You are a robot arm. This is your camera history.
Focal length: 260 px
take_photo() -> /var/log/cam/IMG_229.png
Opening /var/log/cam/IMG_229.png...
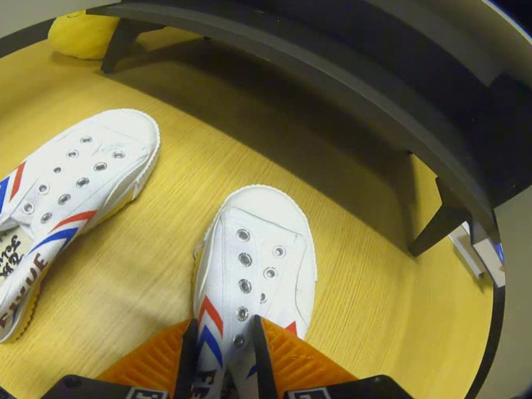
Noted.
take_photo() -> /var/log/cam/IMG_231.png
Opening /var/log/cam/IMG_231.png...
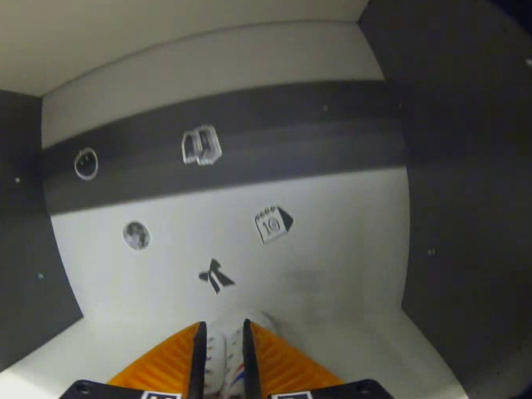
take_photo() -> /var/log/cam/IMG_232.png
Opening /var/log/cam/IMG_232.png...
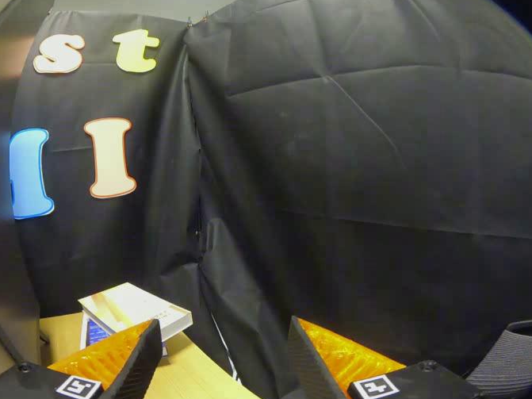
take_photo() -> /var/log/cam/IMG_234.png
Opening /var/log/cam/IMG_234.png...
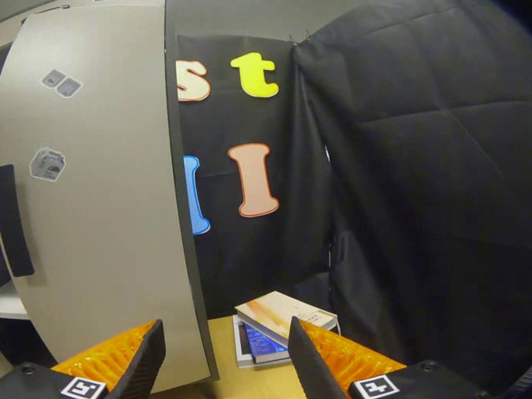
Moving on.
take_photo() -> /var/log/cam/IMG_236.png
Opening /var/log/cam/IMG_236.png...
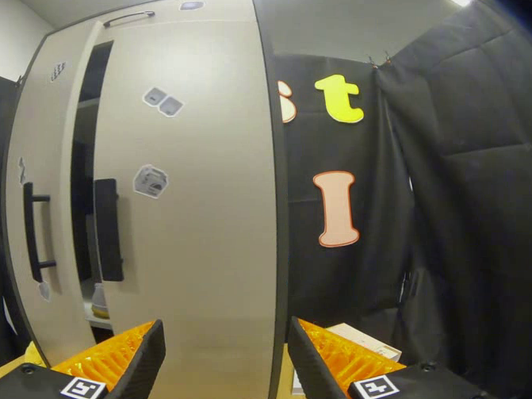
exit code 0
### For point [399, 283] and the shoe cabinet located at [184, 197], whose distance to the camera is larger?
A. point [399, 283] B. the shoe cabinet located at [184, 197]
A

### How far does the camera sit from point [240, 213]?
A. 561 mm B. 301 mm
B

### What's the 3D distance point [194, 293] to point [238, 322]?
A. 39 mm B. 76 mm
B

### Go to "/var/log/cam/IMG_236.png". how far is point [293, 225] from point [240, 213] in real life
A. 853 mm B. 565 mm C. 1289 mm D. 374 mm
B

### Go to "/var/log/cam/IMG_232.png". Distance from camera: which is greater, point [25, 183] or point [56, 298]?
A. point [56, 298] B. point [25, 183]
A

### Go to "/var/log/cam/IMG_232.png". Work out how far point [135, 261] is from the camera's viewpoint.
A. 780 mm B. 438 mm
A

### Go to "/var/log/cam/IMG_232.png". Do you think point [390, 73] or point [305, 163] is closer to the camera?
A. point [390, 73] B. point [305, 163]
A

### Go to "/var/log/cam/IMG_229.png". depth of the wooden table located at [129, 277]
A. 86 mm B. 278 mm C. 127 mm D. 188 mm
C

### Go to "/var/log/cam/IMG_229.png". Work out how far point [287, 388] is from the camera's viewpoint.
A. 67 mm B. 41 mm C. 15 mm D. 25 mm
A

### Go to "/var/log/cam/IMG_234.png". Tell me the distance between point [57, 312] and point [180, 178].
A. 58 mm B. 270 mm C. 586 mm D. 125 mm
B

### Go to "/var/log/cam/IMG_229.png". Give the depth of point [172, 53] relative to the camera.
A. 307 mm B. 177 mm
A

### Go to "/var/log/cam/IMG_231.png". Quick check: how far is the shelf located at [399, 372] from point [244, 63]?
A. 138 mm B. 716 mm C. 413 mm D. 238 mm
C

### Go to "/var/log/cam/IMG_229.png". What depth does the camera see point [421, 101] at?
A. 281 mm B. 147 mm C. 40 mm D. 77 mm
A

